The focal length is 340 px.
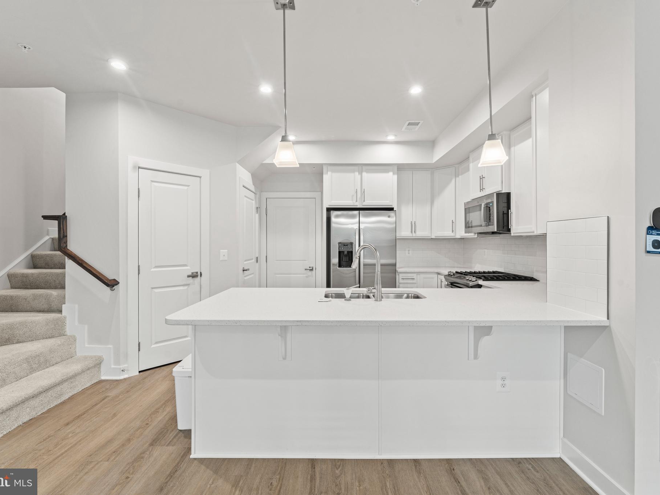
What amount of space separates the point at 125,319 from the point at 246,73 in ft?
7.89

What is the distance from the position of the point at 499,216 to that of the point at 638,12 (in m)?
1.80

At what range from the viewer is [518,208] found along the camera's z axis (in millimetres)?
2864

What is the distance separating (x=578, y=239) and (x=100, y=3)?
9.63 ft

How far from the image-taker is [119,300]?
3.05m

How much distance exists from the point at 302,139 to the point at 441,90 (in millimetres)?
1968

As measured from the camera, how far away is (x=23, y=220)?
12.3ft

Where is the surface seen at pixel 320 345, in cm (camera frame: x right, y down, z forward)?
(-5, 55, 188)

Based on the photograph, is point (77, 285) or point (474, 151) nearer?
point (77, 285)

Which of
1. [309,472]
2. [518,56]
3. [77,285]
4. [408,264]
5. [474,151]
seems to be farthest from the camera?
[408,264]

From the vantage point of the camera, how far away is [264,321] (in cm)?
162

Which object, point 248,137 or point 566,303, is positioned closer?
point 566,303

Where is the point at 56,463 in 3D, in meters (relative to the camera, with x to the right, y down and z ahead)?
(-1.50, 1.19, 1.83)

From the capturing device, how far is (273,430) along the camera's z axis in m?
1.88

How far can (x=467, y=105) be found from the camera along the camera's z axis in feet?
10.8

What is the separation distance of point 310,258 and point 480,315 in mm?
3735

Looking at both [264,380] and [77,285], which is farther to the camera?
[77,285]

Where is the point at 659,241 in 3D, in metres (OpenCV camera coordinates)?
(1.39, -0.02, 1.42)

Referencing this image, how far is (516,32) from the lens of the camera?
2.16 metres

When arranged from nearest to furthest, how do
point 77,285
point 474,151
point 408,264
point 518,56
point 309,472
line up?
point 309,472, point 518,56, point 77,285, point 474,151, point 408,264

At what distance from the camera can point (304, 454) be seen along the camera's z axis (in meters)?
1.87

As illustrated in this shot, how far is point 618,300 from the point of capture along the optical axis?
151cm

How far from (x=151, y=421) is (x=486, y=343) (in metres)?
2.22
